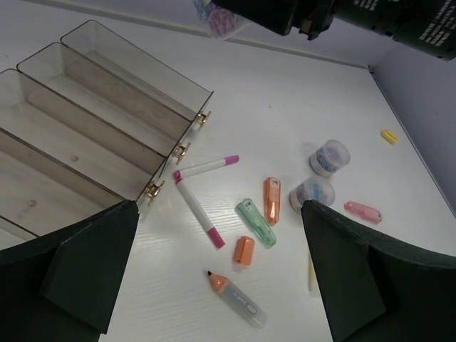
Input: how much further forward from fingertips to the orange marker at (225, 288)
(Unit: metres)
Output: ~0.034 metres
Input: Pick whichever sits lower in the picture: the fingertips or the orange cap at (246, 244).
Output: the orange cap at (246, 244)
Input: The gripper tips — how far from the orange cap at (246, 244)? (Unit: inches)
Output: ~10.9 inches
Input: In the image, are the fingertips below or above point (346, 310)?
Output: above
